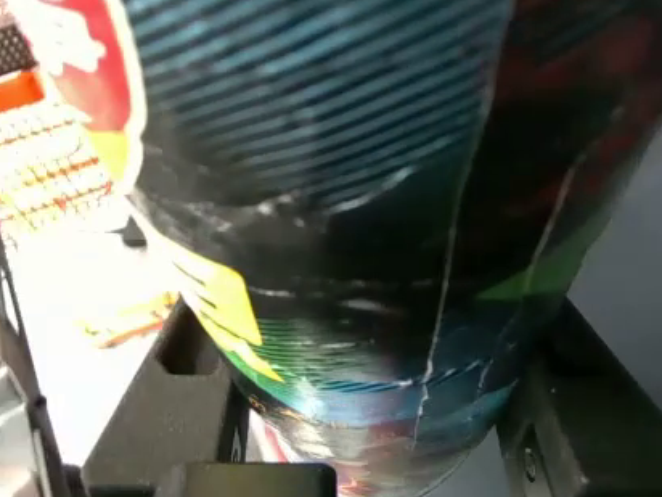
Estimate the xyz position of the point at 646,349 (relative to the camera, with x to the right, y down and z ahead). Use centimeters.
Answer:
(16.3, 5.2, 27.3)

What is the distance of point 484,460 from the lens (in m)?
0.245

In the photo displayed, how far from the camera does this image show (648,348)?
27.3 cm

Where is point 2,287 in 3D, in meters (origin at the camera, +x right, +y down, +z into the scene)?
(-0.270, 0.032, 0.429)

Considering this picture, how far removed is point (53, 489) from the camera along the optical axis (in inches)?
14.63

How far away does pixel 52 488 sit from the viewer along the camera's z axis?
36.9 cm

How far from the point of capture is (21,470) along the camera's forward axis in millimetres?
362

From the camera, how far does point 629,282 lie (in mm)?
294

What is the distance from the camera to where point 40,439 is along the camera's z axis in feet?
1.240

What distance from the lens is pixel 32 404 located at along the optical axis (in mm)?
396

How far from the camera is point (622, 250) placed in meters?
0.305
